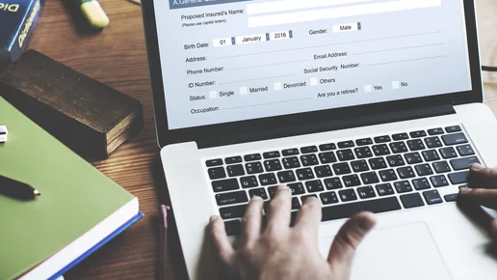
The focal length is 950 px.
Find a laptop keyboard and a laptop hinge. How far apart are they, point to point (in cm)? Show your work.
Laptop keyboard: pixel (348, 174), depth ≈ 94.2 cm
Laptop hinge: pixel (326, 126), depth ≈ 99.1 cm
Gap across the image ≈ 4.8 cm
Depth gap = 99.1 − 94.2 = 4.9 cm
Straight-line distance = √(gap across the image² + depth gap²) = √(4.8² + 4.9²) = 6.9 cm
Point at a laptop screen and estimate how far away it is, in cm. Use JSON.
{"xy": [307, 13], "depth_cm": 99.0}
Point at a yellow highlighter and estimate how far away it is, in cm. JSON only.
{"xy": [86, 2], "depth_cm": 116.3}
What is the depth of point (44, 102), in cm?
98.8
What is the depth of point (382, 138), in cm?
98.0
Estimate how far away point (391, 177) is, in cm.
94.0
